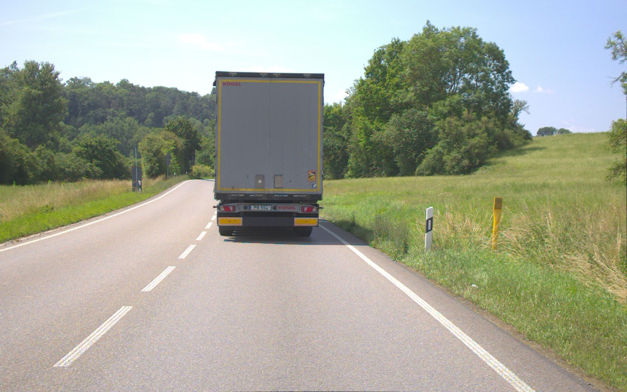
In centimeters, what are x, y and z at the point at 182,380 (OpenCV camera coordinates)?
(-98, 142, 847)

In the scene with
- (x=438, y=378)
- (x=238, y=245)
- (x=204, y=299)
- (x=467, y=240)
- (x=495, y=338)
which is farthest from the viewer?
(x=238, y=245)

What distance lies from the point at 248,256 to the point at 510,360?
485 inches

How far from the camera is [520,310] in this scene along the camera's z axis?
12.6 metres

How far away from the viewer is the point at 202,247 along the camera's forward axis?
2417cm

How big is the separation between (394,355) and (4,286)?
7091 millimetres

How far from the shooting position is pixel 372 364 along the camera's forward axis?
30.3 feet

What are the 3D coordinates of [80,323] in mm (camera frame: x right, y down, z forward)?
(-2381, 1349, 11518)

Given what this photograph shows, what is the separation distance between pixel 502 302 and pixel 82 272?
7.05 meters

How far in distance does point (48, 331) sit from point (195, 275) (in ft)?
21.0

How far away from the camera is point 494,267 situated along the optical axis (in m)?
17.4

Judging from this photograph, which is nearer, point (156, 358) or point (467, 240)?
point (156, 358)

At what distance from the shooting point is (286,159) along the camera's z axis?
25602mm

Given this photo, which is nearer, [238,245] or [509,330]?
[509,330]

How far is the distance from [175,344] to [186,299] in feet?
12.4

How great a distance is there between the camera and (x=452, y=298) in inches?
572

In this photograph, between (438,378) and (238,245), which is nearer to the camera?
(438,378)

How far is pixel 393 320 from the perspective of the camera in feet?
40.2

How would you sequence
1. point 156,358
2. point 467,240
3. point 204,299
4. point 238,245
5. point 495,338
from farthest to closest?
point 238,245, point 467,240, point 204,299, point 495,338, point 156,358

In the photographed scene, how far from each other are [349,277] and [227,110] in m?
9.30

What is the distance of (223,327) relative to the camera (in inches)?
453

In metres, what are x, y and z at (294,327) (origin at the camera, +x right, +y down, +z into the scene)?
(-0.17, 1.39, 11.55)

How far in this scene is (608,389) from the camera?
8.32 metres
